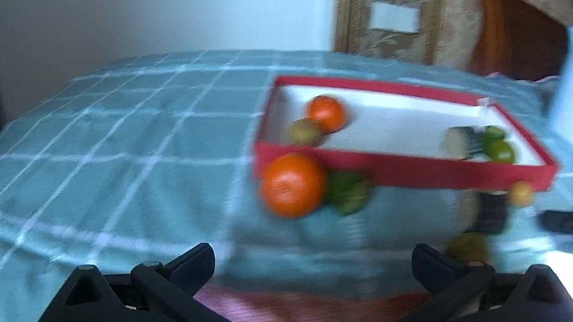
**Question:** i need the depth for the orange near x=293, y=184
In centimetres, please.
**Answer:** 19.0 cm.

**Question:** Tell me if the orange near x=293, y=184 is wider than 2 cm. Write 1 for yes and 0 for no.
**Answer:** 1

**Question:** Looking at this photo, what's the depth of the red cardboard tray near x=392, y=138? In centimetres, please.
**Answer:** 31.5 cm.

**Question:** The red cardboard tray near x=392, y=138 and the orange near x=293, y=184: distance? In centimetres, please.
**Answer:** 16.5 cm.

